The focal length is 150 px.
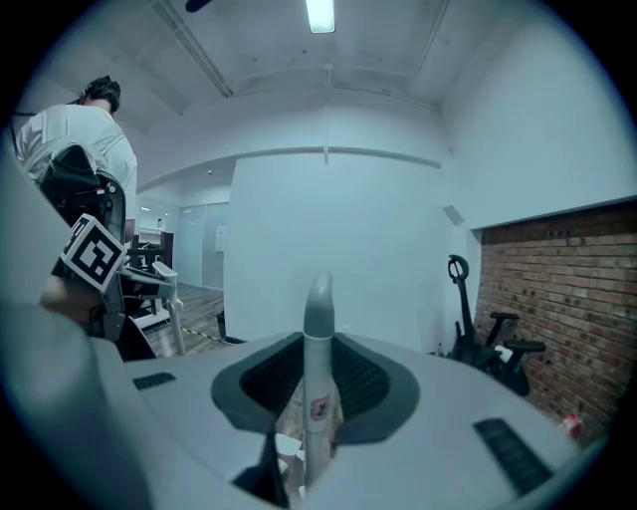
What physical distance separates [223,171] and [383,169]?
356.6cm

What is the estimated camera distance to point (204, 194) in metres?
3.454

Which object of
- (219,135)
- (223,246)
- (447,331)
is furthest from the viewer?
(223,246)

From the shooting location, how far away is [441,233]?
1246 mm

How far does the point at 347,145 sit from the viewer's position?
129.1 centimetres

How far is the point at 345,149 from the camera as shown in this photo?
4.316ft

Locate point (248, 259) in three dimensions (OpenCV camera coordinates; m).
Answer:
(-0.700, 0.041, 1.417)

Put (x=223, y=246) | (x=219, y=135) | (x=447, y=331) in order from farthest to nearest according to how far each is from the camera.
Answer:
(x=223, y=246) → (x=219, y=135) → (x=447, y=331)

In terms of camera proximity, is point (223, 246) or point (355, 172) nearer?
point (355, 172)

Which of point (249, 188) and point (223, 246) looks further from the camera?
point (223, 246)

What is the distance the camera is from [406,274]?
4.194ft

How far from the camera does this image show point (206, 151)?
1409 mm

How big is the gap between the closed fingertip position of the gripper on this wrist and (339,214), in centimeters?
131.6

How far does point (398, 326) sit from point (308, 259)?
1.091 metres

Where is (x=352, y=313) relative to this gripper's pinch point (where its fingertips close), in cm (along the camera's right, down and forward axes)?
(32.3, 48.3, 121.6)

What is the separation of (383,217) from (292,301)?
1.158 m

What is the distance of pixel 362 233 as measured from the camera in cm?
131.7

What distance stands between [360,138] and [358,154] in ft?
0.614

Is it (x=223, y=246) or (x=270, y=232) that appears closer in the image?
(x=270, y=232)

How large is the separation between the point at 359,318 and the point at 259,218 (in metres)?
1.361

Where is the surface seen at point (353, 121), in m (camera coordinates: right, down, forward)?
(0.381, -1.455, 1.286)

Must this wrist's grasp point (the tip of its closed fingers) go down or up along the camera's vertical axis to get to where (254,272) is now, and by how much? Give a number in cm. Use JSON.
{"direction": "down", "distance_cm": 11.5}

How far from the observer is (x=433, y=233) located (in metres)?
1.255

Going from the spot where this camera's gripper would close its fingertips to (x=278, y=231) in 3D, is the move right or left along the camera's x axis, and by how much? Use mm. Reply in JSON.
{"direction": "left", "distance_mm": 376}

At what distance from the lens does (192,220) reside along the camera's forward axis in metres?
3.513

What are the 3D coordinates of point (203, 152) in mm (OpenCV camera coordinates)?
(-1465, -1306, 1413)

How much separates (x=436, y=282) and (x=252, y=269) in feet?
5.995
